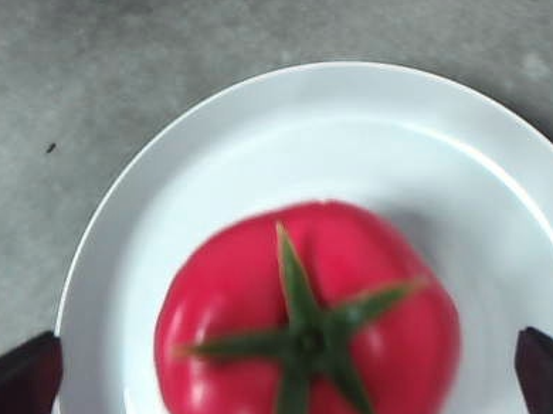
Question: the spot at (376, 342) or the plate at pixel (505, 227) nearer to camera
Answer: the spot at (376, 342)

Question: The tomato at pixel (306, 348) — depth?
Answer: 15.2 centimetres

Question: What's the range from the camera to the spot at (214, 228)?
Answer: 23.1 centimetres

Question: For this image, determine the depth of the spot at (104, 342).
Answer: 22.9 centimetres

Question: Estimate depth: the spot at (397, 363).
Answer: 15.3 centimetres

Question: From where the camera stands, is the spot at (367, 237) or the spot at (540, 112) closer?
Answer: the spot at (367, 237)

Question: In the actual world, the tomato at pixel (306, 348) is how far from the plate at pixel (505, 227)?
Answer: 8.5 centimetres

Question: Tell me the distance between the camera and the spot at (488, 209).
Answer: 20.3 centimetres

